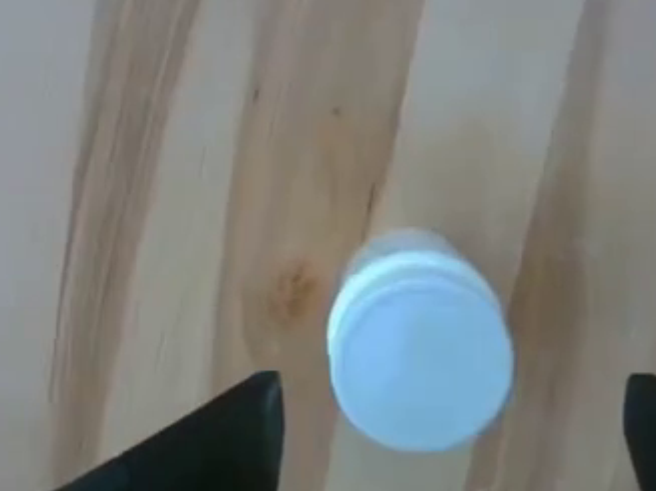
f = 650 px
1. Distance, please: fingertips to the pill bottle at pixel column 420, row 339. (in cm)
1.4 cm
